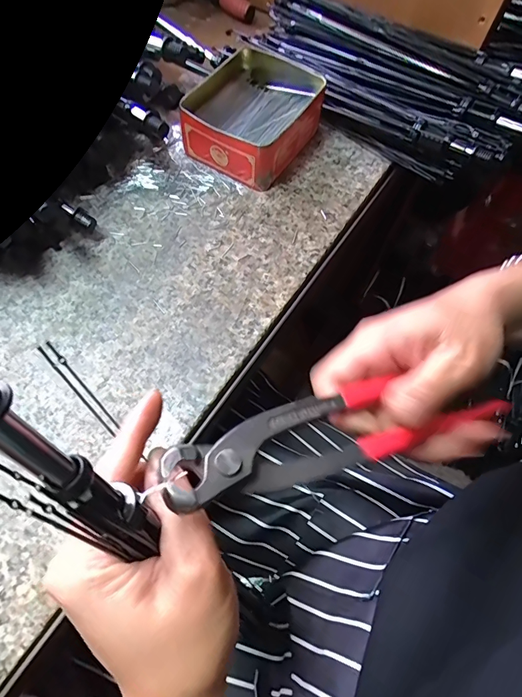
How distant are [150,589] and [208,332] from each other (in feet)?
0.645

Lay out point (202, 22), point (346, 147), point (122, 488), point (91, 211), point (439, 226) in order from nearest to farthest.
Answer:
point (122, 488)
point (91, 211)
point (346, 147)
point (202, 22)
point (439, 226)

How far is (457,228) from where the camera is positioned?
47.60 inches

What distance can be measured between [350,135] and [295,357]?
664mm

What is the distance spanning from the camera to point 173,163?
39.3 cm

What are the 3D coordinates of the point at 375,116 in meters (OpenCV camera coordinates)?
(0.109, -0.220, 0.383)

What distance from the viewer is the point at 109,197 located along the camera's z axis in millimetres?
372

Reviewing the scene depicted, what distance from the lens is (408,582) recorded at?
0.897ft

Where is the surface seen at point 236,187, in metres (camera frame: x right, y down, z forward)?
(-0.023, -0.153, 0.385)

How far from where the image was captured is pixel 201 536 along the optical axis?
0.534 feet

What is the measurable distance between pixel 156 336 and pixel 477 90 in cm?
37.2

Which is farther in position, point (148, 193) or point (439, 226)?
point (439, 226)

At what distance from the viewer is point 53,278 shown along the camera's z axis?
333 mm

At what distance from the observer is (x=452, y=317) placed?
209 millimetres

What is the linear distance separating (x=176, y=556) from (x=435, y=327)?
161 millimetres

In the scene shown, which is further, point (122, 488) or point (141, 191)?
point (141, 191)

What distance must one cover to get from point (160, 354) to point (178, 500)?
176 millimetres

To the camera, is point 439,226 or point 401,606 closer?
point 401,606

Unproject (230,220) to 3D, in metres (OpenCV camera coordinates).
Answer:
(-0.028, -0.116, 0.367)

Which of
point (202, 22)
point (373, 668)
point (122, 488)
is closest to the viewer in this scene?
point (122, 488)

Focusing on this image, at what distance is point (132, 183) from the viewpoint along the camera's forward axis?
37.9 centimetres

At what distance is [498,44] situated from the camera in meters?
0.444

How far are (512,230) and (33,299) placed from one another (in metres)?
1.226
